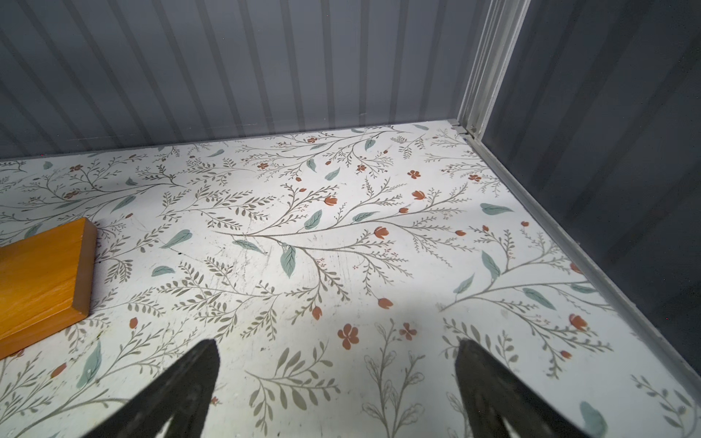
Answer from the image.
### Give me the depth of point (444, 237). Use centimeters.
24.9

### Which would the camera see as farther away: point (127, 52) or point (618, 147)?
point (127, 52)

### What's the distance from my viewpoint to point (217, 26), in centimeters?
35.2

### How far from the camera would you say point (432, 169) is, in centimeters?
32.9

